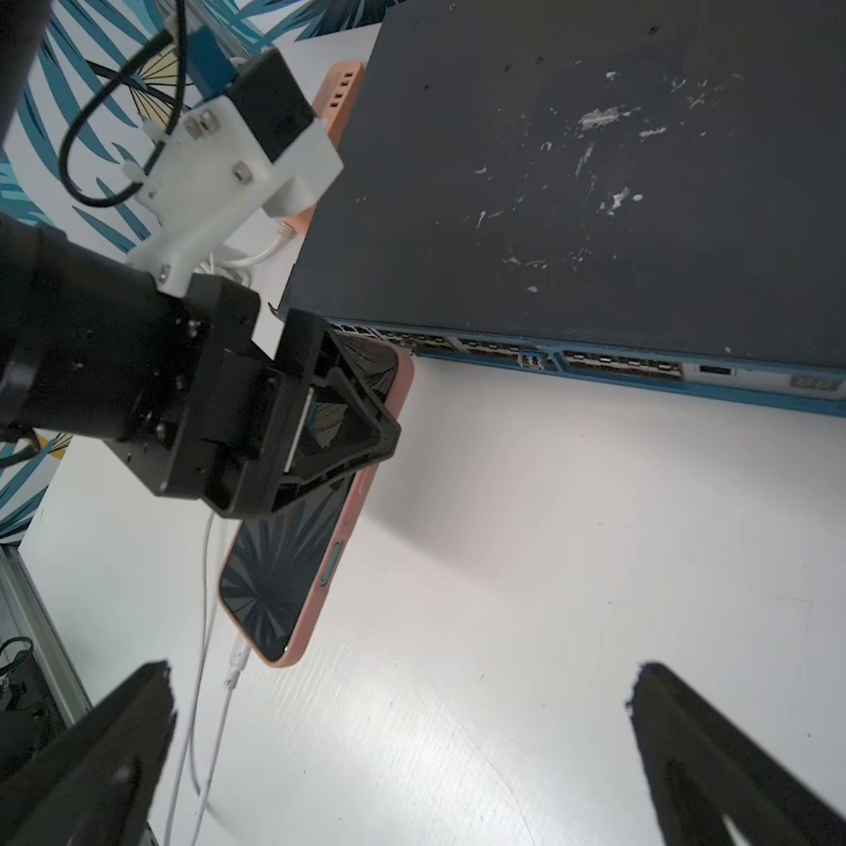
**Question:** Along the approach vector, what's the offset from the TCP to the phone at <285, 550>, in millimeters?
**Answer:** 113 millimeters.

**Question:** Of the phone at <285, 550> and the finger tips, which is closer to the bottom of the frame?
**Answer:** The finger tips.

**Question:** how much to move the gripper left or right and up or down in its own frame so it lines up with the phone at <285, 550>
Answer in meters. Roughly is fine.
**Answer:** 0.06 meters to the left, then 0.07 meters down.

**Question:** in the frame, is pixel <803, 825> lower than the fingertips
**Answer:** Yes.

